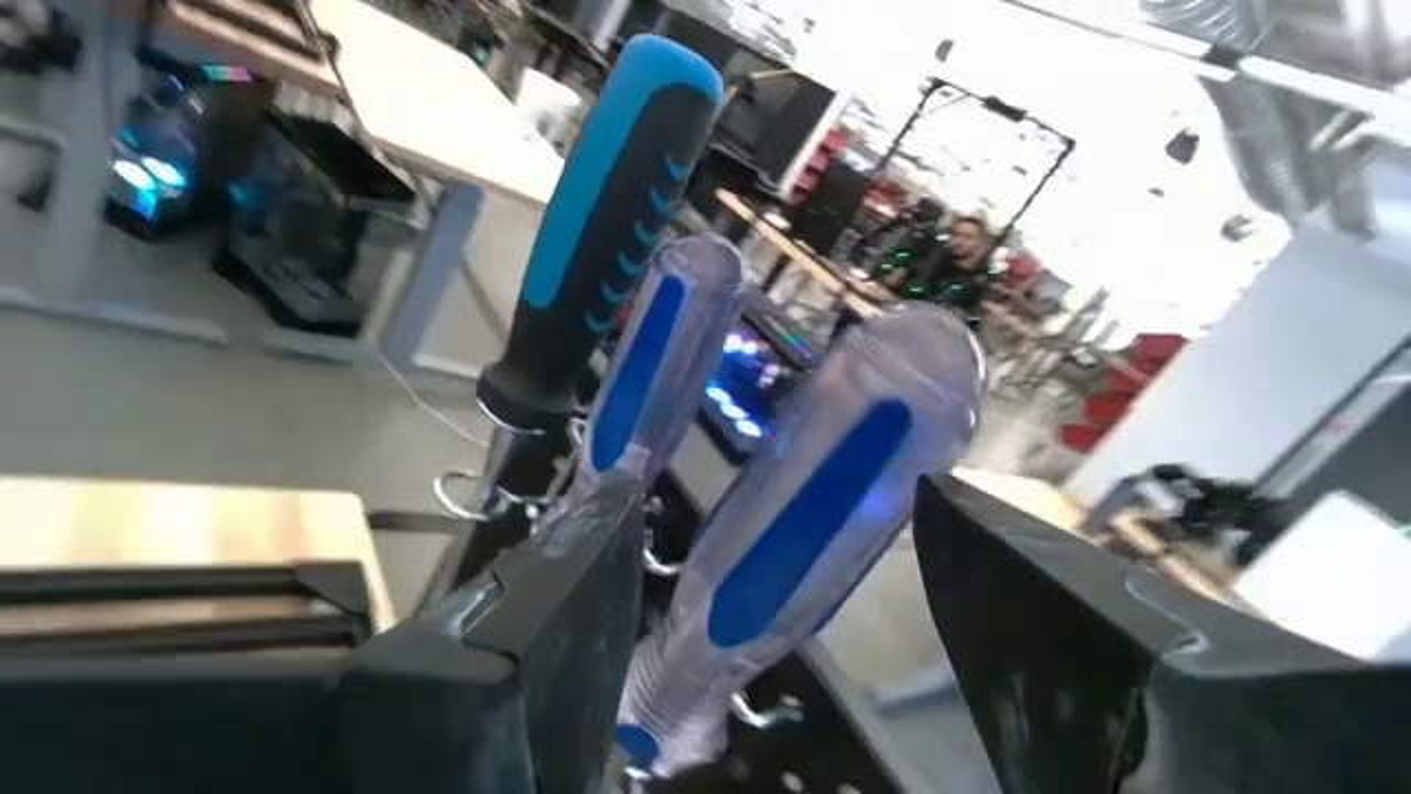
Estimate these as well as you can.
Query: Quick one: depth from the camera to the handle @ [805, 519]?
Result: It's 11.1cm away.
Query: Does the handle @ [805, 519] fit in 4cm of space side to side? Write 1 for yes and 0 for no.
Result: 1
